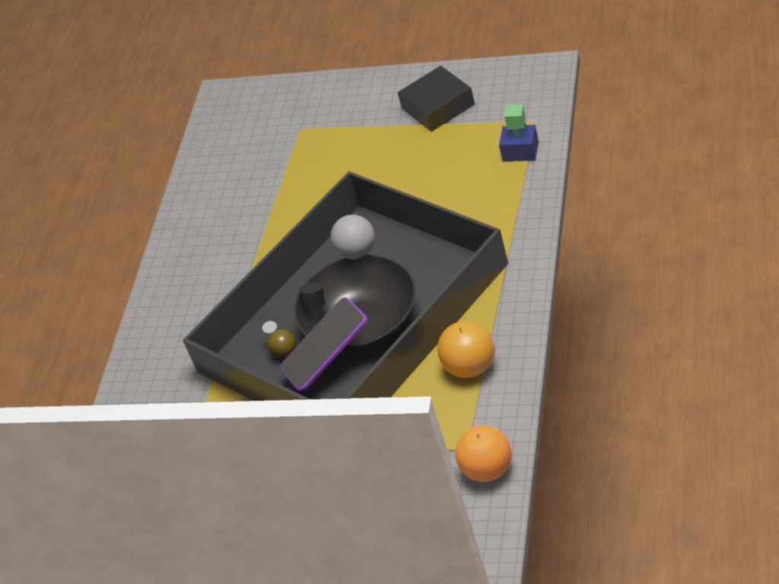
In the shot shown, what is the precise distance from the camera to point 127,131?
414.3 cm

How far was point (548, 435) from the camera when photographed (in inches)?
126.00

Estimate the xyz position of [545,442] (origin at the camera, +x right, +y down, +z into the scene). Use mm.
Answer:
(298, 289, 3190)

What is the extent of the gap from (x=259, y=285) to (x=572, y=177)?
51.11 inches

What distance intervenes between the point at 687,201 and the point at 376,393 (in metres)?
1.394

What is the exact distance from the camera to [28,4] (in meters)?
4.638

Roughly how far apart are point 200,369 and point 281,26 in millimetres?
1979

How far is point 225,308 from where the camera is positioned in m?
2.509

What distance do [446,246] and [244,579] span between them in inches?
31.69

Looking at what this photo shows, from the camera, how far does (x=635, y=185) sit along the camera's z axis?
11.866ft

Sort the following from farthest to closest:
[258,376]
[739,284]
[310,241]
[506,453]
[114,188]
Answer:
[114,188]
[739,284]
[310,241]
[258,376]
[506,453]

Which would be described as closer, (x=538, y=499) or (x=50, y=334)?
(x=538, y=499)

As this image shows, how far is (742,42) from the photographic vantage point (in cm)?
386.5

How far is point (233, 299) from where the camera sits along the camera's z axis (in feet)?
8.260

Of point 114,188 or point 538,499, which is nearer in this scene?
point 538,499

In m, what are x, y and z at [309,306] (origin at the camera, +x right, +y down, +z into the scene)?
(-0.120, 0.022, 2.483)

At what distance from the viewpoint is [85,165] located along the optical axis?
13.413 ft
